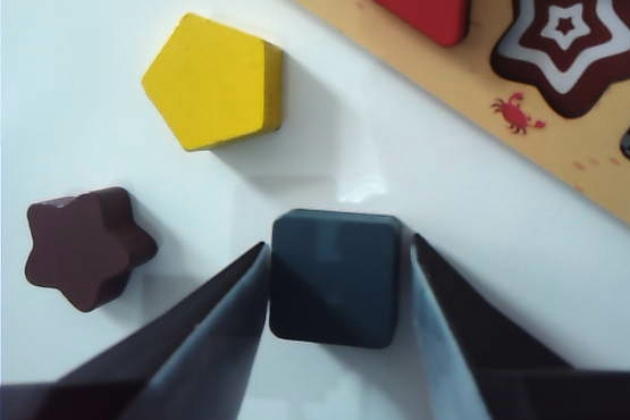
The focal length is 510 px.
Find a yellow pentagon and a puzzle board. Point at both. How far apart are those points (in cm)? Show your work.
Yellow pentagon: pixel (216, 82), depth ≈ 13.0 cm
Puzzle board: pixel (589, 164), depth ≈ 11.8 cm
Difference in the image plane ≈ 9.1 cm
Depth difference = 13.0 - 11.8 = 1.2 cm
Distance = sqrt(difference in the image plane^2 + depth difference^2) = sqrt(9.1^2 + 1.2^2) = 9.2 cm
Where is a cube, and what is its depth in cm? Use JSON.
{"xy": [335, 278], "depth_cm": 11.6}
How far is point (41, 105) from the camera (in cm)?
15.2
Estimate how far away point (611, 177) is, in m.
0.118
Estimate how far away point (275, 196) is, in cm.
14.3
